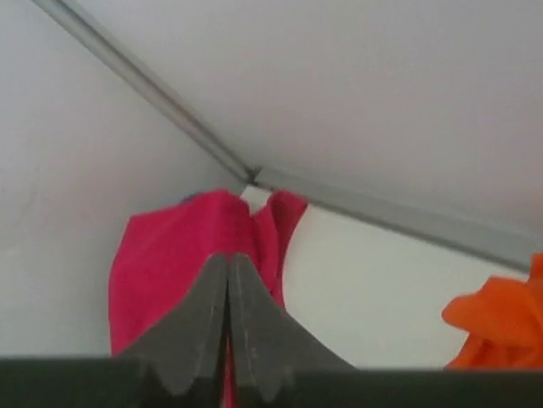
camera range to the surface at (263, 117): 581 mm
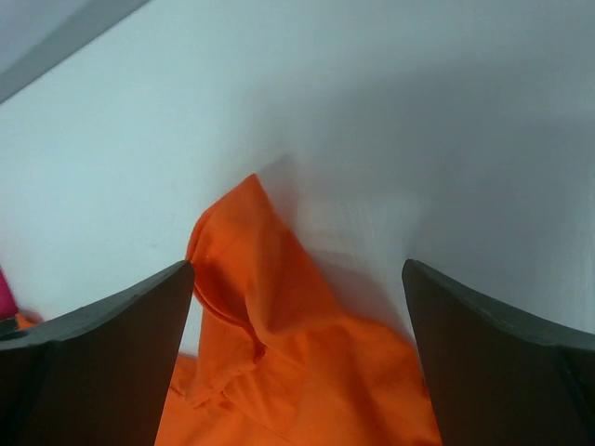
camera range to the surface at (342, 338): 186 mm
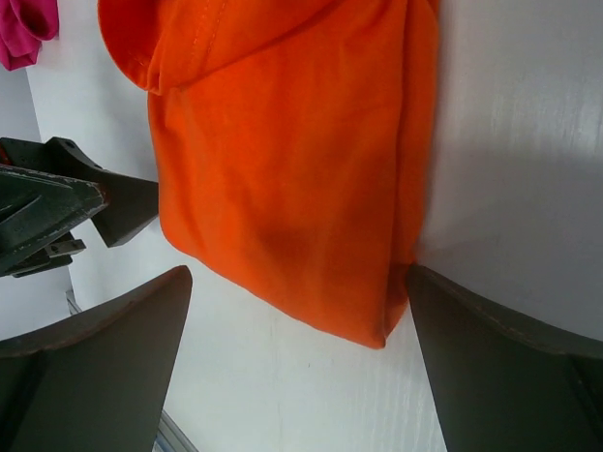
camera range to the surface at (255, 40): 146 mm
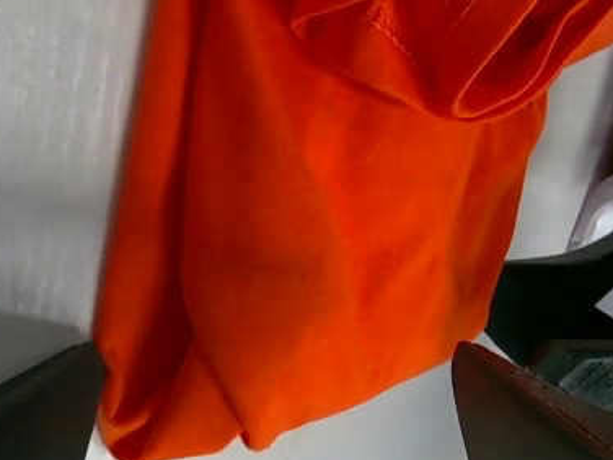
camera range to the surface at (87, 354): 137 mm
